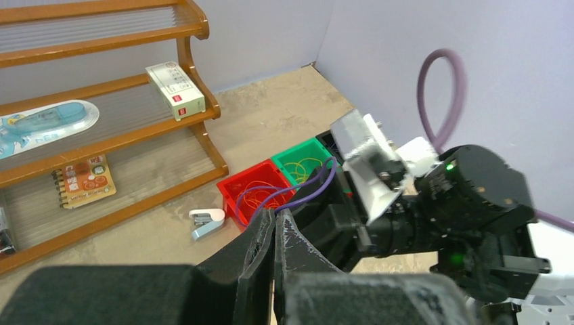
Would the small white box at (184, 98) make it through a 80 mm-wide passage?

Yep

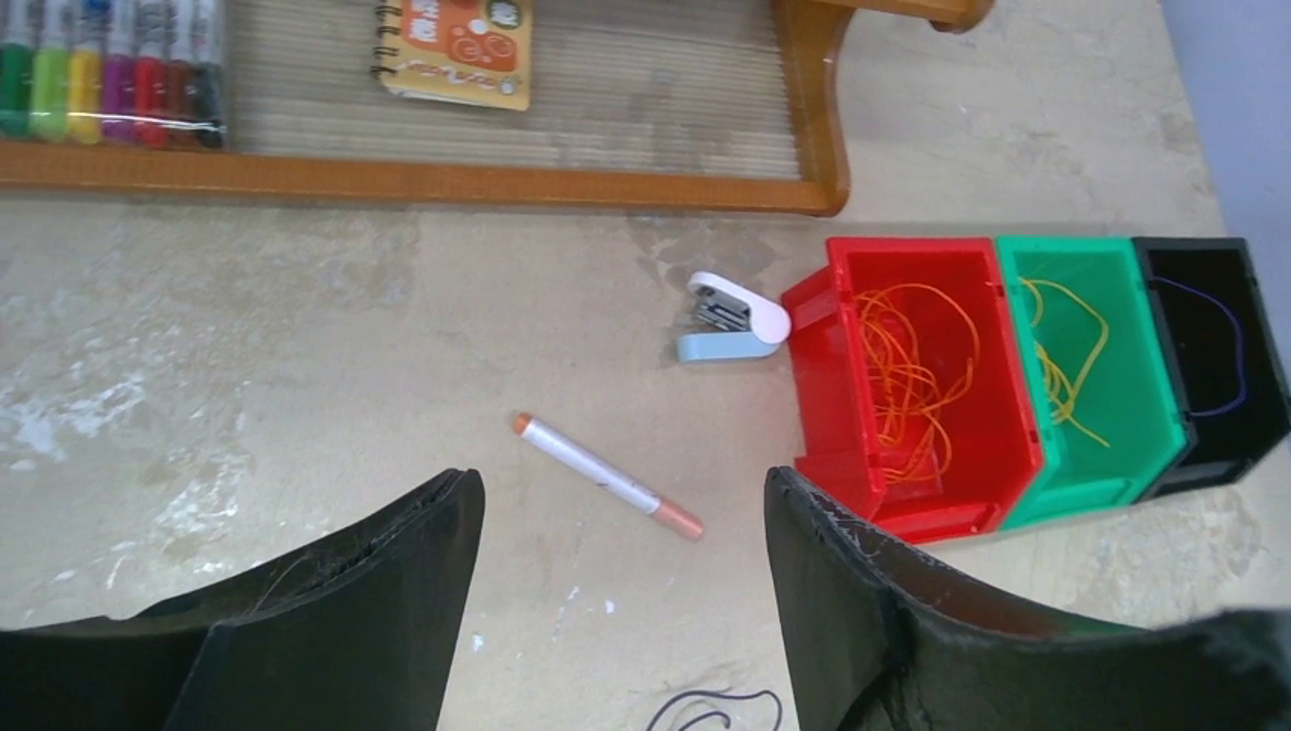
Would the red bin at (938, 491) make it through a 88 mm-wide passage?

Nope

